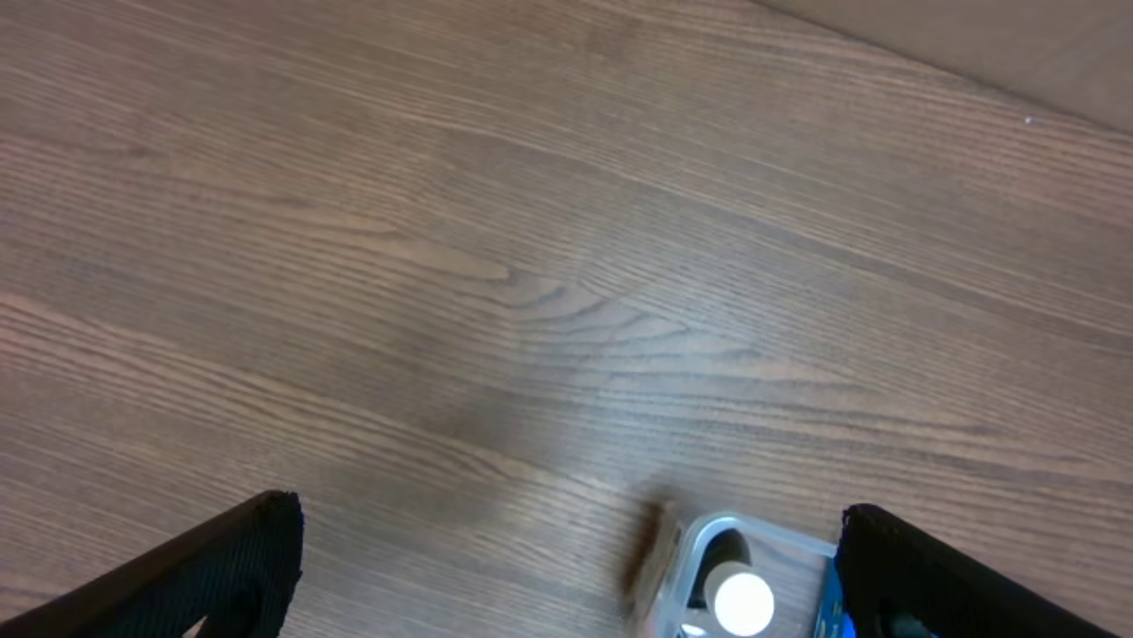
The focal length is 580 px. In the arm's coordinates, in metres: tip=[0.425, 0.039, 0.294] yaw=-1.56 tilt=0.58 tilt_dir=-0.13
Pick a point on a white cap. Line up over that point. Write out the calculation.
White cap: at (737, 592)
Going straight down, the gripper lands at: (526, 420)
Gap right in the image ≈ 0.101 m
Gap up in the image ≈ -0.076 m
Image right, in the arm's axes = (cos(yaw), sin(yaw)) = (cos(-1.56), sin(-1.56)) = (0.011, -1.000)
Image up, in the arm's axes = (-sin(yaw), cos(yaw)) = (1.000, 0.011)
Move = gap right × image right + gap up × image up = 0.101 × (0.011, -1.000) + (-0.076) × (1.000, 0.011) = (-0.075, -0.102) m
Target = tip + move = (0.425, 0.039) + (-0.075, -0.102) = (0.350, -0.063) m
Distance to move = √((-0.075)² + (-0.102)²) = 0.127 m
Lined up already (within 0.02 m)? 0.127 ≥ 0.02, so no
